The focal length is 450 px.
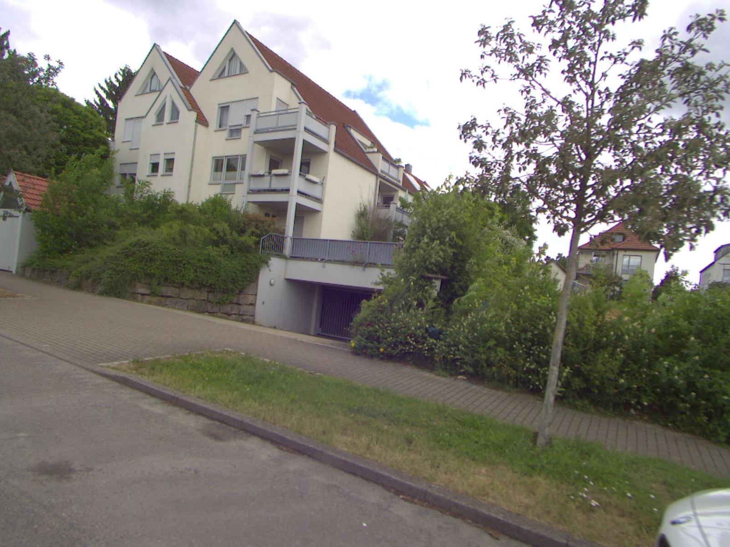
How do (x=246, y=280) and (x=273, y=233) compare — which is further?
(x=273, y=233)

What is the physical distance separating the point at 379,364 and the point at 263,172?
14.6m

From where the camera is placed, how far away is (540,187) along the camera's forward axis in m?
5.15

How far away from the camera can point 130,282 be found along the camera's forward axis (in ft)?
47.1

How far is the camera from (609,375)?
6.27m

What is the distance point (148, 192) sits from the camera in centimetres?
2031

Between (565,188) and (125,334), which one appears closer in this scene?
(565,188)

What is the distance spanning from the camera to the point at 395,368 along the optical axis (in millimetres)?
7948

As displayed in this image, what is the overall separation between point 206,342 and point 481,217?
633 cm

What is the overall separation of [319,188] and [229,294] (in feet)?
22.7

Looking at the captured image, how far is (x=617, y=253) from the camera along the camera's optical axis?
5198 centimetres

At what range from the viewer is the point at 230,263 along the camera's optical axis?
16.9 metres

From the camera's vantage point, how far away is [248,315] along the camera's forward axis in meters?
17.5

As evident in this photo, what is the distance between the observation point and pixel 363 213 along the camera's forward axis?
2420 cm

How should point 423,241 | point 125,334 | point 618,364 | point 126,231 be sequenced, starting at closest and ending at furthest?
point 618,364
point 125,334
point 423,241
point 126,231

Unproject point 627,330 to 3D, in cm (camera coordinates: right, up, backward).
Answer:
(380, -80, -653)

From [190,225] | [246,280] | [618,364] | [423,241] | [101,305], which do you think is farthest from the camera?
[246,280]

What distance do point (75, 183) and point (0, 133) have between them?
724 cm

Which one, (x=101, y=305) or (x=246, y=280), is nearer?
(x=101, y=305)

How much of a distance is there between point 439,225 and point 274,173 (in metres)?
11.9

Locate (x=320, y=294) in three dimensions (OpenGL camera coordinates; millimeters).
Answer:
(-2126, -941, -21199)

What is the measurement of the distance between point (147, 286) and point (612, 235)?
13.8 m

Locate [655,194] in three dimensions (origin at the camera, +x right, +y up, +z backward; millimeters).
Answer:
(2131, 555, -3331)
